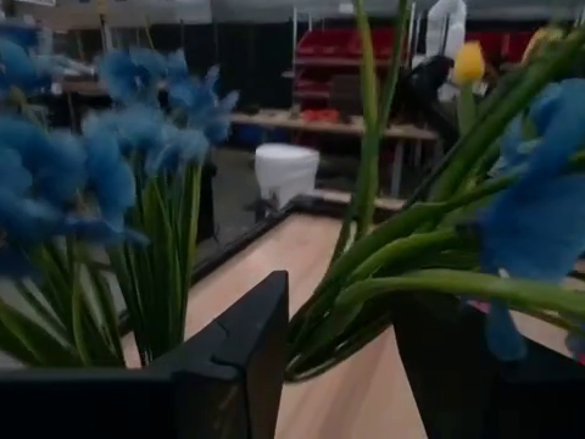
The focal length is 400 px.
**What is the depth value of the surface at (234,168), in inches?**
about 175.8 in

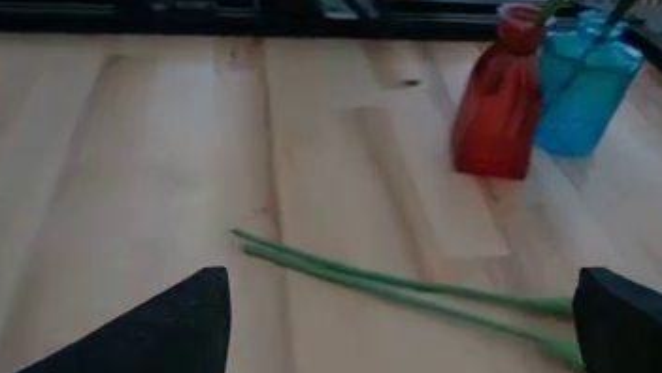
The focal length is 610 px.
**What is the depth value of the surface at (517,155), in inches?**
about 16.3 in

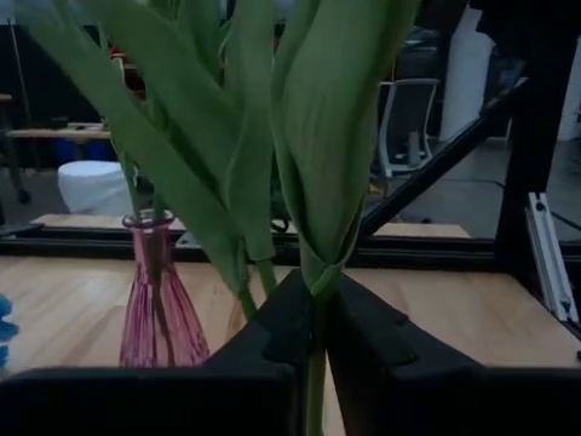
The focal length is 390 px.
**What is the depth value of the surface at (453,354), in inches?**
about 2.5 in

